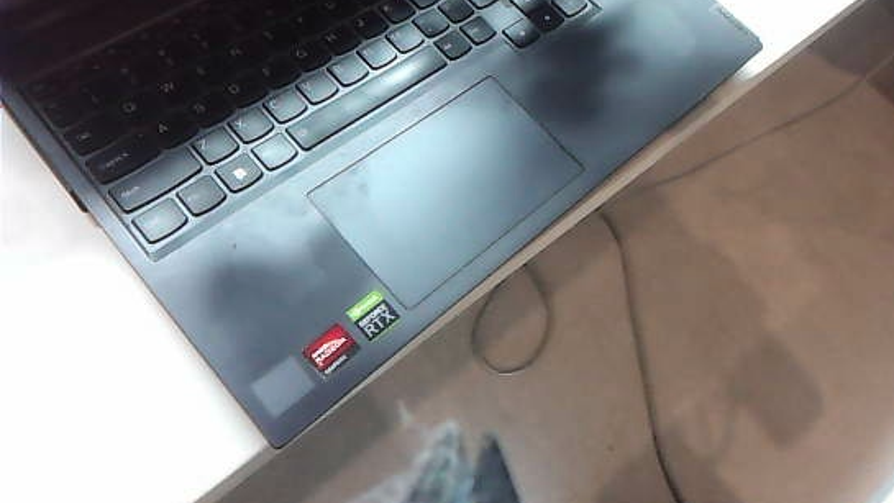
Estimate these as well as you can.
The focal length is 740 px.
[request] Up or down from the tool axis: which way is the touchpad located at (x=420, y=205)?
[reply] It's down.
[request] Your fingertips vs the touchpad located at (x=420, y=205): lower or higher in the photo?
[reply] The fingertips are lower in the photo.
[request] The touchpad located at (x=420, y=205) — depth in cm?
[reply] Close to 36.3 centimeters.
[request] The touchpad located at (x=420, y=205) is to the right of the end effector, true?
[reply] no
